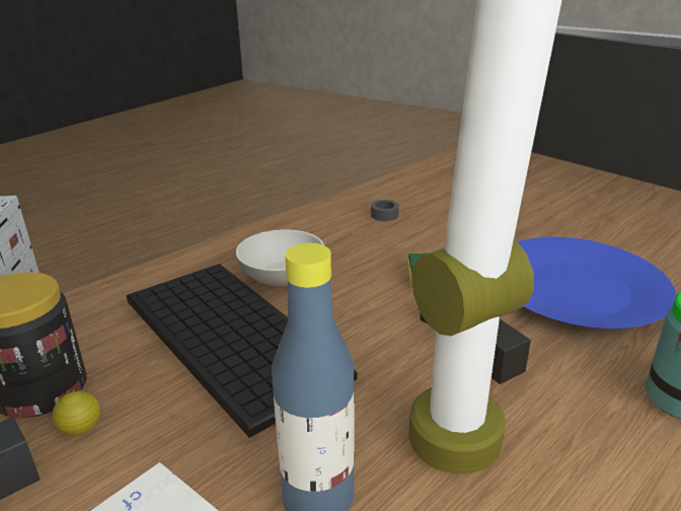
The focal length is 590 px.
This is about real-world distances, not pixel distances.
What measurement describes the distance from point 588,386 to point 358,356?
0.817 feet

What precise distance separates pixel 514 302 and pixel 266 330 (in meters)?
0.321

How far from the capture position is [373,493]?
0.501m

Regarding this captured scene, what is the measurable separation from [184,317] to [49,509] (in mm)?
255

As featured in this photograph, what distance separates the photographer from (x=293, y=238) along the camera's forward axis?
0.856 metres

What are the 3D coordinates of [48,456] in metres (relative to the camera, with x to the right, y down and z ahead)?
(-0.262, 0.180, 0.548)

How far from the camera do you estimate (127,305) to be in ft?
2.510

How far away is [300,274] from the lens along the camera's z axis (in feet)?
1.256

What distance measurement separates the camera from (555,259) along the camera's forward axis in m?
0.845

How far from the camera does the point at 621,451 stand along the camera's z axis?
1.747ft

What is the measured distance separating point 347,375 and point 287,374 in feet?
0.139

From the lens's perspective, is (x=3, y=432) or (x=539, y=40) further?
(x=3, y=432)

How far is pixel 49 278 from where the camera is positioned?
1.937 feet

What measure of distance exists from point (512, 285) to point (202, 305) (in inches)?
16.34

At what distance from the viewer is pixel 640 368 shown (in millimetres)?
635

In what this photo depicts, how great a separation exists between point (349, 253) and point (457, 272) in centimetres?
45.6

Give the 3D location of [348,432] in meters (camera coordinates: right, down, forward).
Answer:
(0.006, 0.133, 0.446)

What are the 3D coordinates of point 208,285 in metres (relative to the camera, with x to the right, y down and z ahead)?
(-0.170, 0.039, 0.773)

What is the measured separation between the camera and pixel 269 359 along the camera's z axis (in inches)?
25.05
